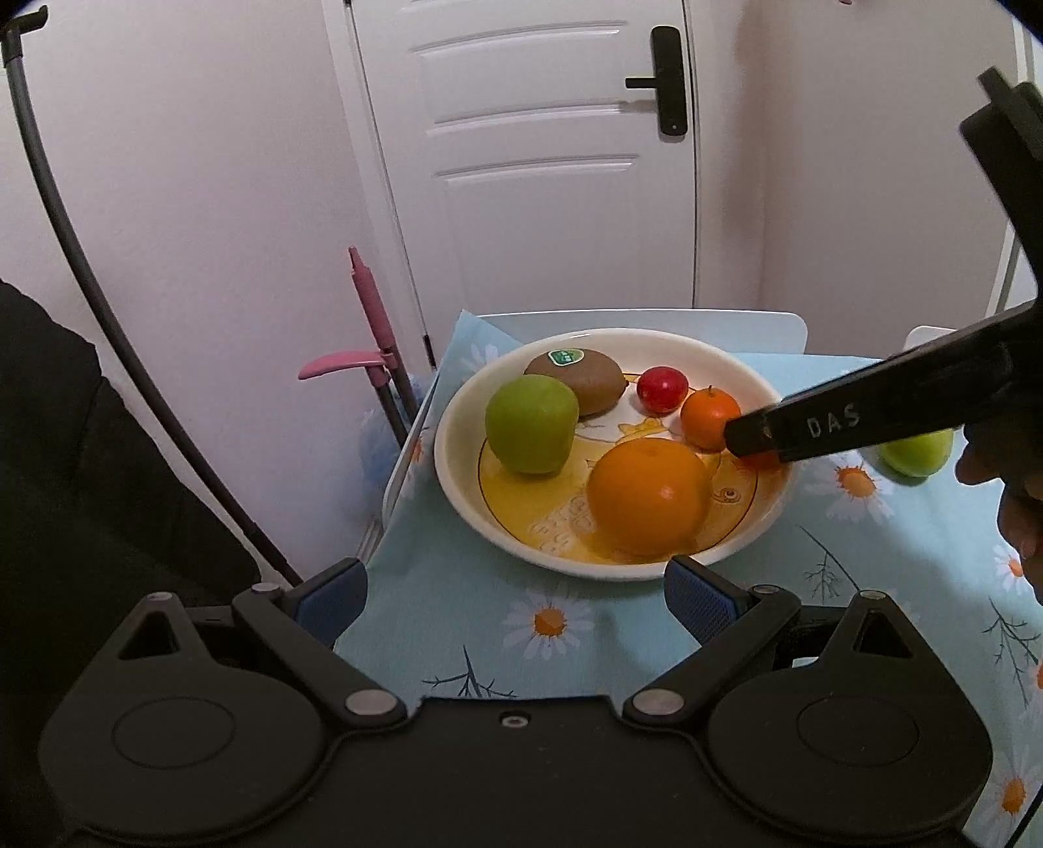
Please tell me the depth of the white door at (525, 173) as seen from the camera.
1.034 m.
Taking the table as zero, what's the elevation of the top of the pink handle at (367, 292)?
Its top is 0.036 m up.
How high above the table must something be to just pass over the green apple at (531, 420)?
Its top is 0.050 m up.
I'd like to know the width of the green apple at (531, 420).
0.048 m or so.
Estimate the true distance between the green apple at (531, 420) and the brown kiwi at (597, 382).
Straight line: 0.064 m.
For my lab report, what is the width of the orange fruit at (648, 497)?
The orange fruit at (648, 497): about 0.056 m.
